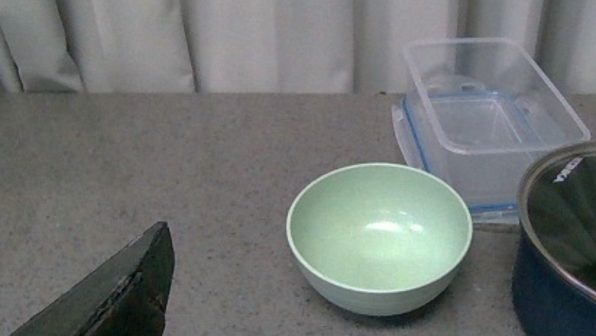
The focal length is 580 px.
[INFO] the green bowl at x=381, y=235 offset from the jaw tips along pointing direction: 28.1 cm.
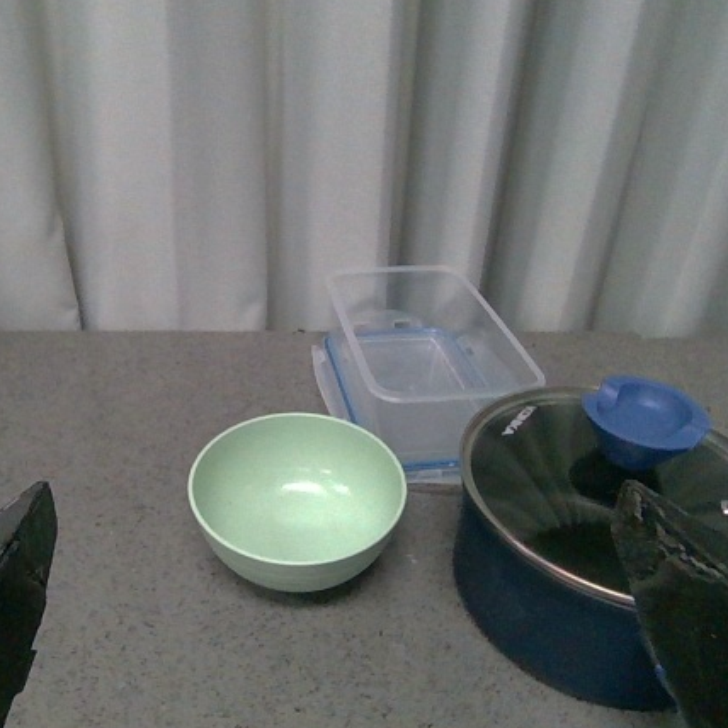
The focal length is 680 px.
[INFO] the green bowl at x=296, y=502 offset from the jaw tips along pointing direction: 27.7 cm.
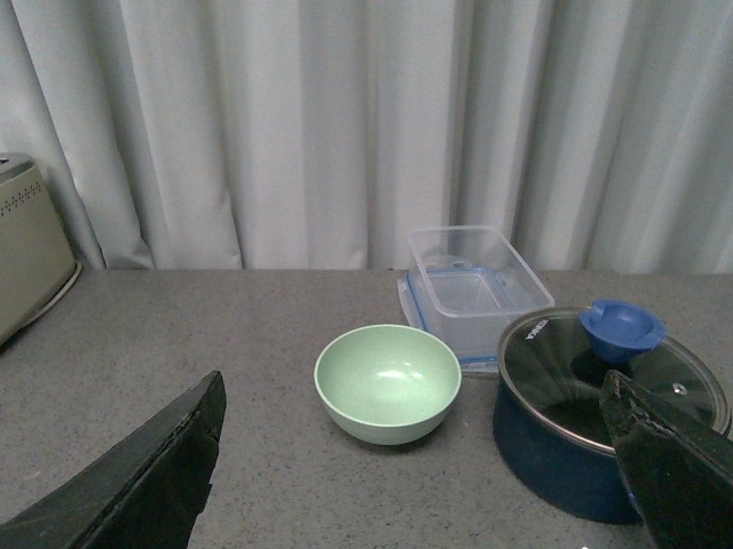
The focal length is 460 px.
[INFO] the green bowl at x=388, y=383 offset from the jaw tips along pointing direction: 27.9 cm.
